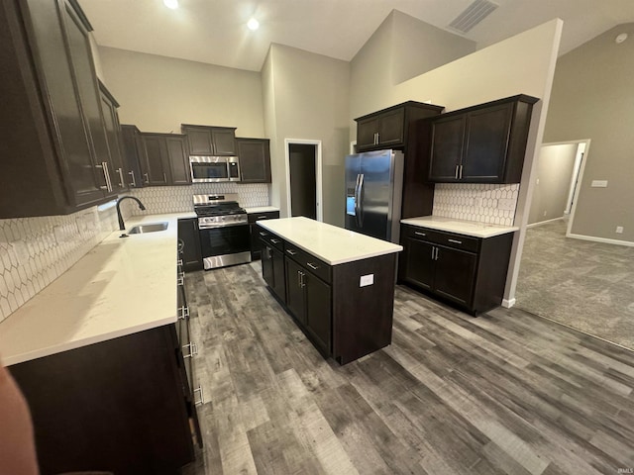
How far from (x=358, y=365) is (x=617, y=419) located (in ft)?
5.33

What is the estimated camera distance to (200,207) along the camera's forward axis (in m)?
4.51

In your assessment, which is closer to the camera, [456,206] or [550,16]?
[456,206]

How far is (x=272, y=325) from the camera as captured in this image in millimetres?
2637

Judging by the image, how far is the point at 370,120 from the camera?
3590 mm

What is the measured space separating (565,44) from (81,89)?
771 cm

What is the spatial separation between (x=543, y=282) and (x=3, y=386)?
15.8 ft

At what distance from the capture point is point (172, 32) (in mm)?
3600

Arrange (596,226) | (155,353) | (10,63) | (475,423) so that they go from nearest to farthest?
(10,63) → (155,353) → (475,423) → (596,226)

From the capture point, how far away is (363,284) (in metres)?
1.95

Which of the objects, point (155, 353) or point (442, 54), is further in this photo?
point (442, 54)

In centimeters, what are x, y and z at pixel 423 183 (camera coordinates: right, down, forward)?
(144, -73, 336)

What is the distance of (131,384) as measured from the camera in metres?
1.09

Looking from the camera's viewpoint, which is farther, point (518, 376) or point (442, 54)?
point (442, 54)

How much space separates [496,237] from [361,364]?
6.22 ft

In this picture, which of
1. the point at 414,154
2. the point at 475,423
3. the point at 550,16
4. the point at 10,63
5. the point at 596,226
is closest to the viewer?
the point at 10,63

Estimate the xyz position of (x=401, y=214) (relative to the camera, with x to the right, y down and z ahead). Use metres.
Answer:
(1.13, -0.31, 3.31)

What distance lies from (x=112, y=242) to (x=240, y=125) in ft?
10.7

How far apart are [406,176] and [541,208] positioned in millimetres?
6113

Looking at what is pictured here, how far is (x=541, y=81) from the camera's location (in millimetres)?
2375

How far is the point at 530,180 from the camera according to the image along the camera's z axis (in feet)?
8.40

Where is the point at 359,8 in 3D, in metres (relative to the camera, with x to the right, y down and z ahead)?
(0.63, -3.44, 3.73)

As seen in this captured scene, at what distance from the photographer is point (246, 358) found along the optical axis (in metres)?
2.16
